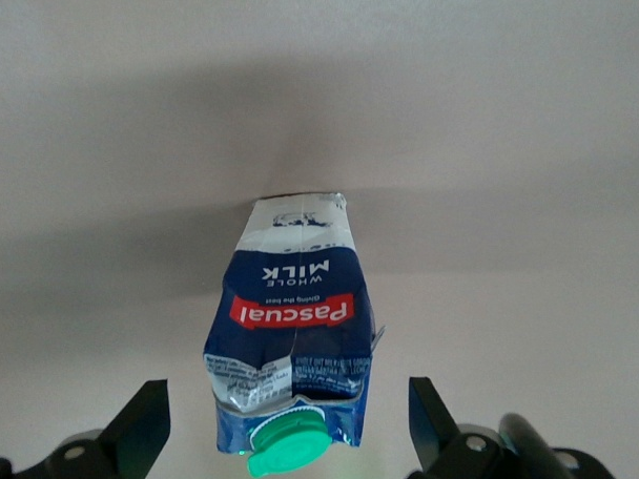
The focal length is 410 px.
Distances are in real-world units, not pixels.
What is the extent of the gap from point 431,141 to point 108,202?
26.7 centimetres

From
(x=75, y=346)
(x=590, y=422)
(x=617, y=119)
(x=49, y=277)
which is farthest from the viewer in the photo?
(x=590, y=422)

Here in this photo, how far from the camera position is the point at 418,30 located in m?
0.278

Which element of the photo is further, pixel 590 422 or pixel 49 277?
pixel 590 422

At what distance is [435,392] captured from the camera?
0.442ft

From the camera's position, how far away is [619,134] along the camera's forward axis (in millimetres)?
311

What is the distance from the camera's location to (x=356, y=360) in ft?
0.502

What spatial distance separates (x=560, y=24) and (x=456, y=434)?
0.288 metres

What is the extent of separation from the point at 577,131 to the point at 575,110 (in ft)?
0.055

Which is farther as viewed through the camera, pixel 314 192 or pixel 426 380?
pixel 314 192

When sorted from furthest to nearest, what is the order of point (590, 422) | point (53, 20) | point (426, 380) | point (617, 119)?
point (590, 422) > point (617, 119) > point (53, 20) > point (426, 380)

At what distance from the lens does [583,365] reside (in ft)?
1.375

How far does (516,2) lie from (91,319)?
44.3 cm

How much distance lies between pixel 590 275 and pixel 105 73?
437 millimetres

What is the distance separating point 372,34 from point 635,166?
0.234m

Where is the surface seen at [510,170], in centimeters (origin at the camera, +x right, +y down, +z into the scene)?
(15.2, -5.5, 32.4)

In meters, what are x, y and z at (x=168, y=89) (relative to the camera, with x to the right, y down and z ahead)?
(-0.111, -0.110, 0.295)

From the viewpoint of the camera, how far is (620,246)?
13.98 inches

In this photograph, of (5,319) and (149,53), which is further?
(5,319)

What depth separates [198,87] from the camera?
0.968 feet

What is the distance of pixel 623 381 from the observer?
16.90 inches

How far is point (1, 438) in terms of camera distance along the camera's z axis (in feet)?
1.540

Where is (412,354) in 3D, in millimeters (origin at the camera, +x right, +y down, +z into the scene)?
(94, 116, 412)
